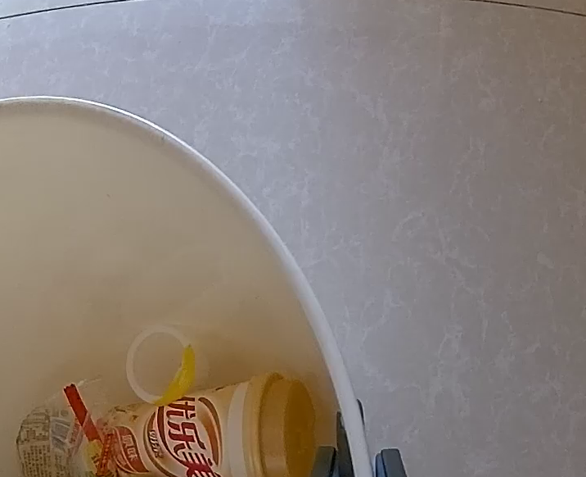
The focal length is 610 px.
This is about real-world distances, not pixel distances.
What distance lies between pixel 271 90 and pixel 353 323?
0.205 metres

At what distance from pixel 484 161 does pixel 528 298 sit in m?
0.110

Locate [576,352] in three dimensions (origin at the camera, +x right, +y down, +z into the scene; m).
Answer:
(0.185, 0.072, 0.357)

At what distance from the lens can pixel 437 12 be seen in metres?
0.490

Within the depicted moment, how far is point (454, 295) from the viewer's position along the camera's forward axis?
0.385 m

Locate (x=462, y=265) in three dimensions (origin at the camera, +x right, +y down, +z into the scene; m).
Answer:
(0.113, 0.017, 0.393)

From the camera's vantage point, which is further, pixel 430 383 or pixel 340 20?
pixel 340 20

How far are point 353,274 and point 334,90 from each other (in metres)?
0.158

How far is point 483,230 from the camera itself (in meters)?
0.401

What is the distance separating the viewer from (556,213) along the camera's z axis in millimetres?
399

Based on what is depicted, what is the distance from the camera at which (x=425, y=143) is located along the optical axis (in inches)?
17.20

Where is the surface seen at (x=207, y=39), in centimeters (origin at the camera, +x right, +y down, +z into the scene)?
(-7.9, -17.7, 51.3)

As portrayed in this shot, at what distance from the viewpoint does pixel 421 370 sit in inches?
14.51

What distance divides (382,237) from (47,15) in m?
0.434

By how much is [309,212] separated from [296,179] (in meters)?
0.029

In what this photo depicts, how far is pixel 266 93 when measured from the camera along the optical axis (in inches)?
18.78

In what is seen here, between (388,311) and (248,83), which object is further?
(248,83)

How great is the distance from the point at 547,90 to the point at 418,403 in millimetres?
272

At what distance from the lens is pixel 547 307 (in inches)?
14.67

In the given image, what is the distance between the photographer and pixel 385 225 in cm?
41.3

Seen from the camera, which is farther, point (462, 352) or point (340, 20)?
point (340, 20)
